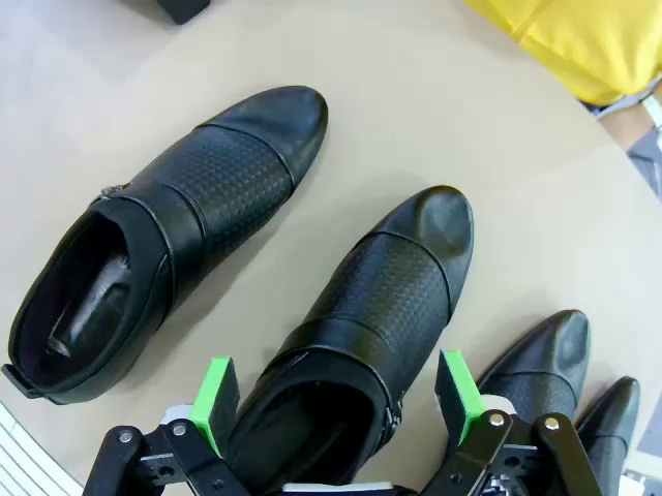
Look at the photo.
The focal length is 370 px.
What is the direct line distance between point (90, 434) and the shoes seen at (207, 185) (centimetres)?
Straight line: 21.1 cm.
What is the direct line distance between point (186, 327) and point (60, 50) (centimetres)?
Straight line: 30.1 cm.
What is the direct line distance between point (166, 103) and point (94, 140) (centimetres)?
Straight line: 6.7 cm.
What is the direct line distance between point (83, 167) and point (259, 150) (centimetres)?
Straight line: 15.5 cm.
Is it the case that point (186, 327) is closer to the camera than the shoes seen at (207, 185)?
Nope.
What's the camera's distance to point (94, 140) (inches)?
About 10.0 in from the camera.
